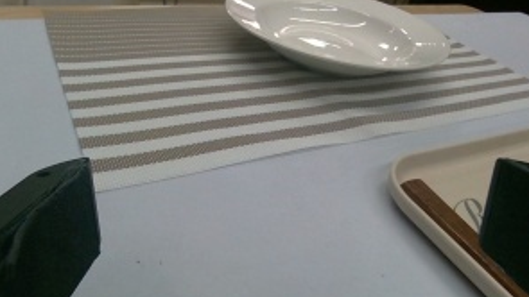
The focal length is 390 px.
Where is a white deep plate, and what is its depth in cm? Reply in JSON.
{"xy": [334, 25], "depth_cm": 42.4}
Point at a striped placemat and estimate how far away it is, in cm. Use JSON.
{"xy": [226, 95], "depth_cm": 29.3}
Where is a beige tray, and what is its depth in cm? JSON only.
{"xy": [443, 160], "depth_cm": 25.7}
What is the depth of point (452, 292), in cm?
18.0
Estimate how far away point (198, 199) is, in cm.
20.6
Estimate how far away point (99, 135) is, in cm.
23.4
